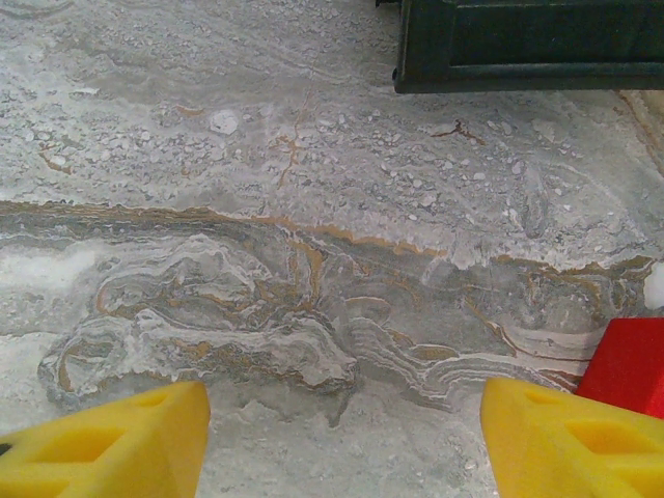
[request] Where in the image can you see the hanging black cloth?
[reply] Not in frame.
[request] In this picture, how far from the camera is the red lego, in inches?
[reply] About 5.0 in.
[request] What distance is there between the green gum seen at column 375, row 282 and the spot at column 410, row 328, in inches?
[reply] Green gum not found.
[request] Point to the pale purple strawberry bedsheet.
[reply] Not in this picture.
